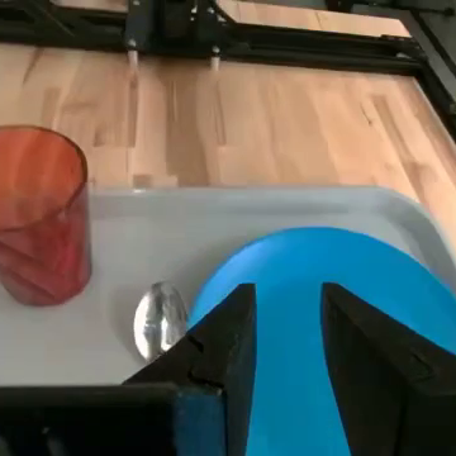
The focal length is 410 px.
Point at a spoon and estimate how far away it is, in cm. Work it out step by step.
Position in the image: (161, 314)
Endpoints: (135, 342), (180, 298)
Apparent size = √((180 − 135)² + (342 − 298)²) = 63 px
Real size ≈ 4.6 cm
Distance from the camera = focal length × real size / apparent size = 410 × 4.6 / 63 = 29.9 cm
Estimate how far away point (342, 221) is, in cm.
41.5
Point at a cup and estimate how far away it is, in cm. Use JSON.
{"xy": [3, 183], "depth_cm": 27.6}
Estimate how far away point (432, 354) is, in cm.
6.8
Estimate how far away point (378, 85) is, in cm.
58.7
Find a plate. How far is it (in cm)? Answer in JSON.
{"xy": [302, 257], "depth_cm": 36.5}
